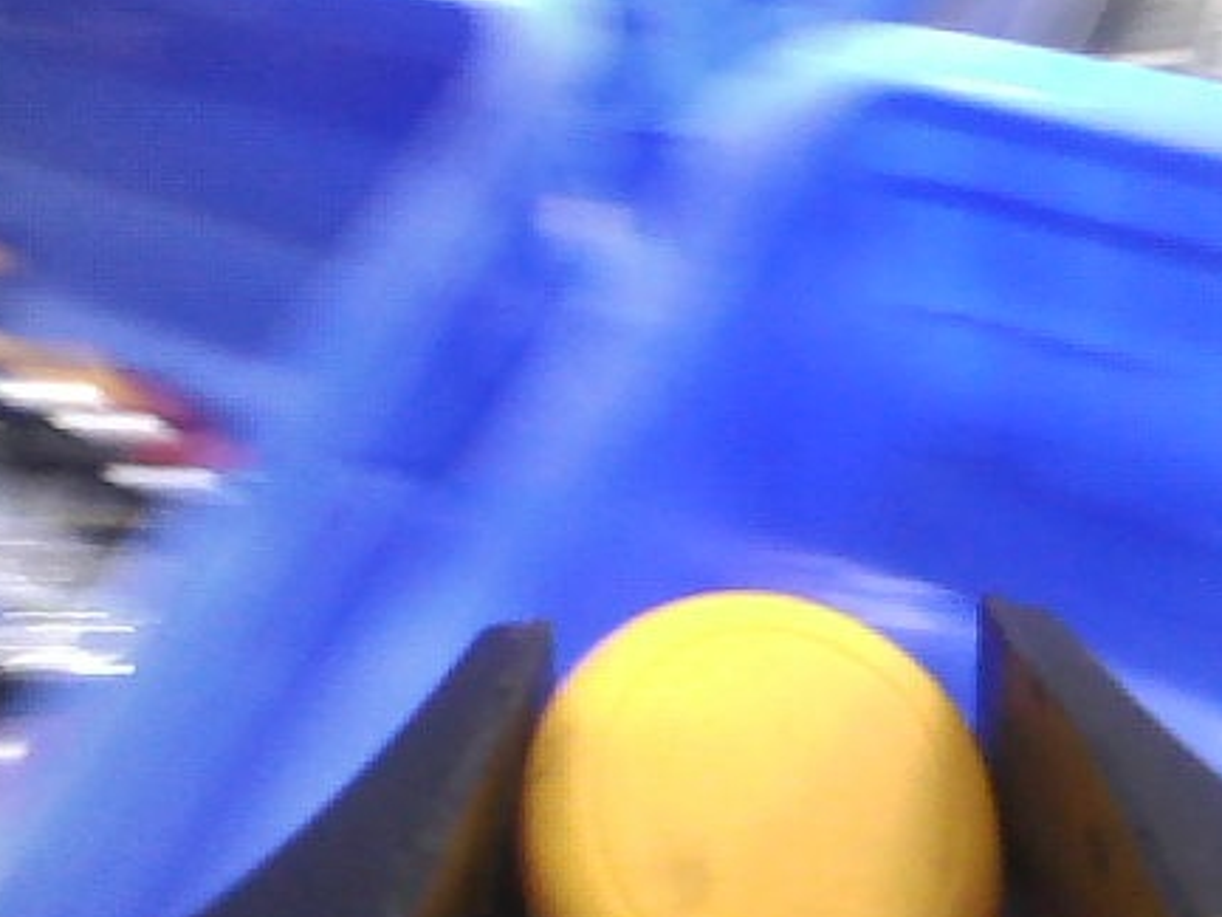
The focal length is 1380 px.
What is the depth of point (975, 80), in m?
0.24
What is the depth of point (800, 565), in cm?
33.2
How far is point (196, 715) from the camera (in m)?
0.24
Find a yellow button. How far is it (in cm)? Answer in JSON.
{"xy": [763, 825], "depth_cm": 9.4}
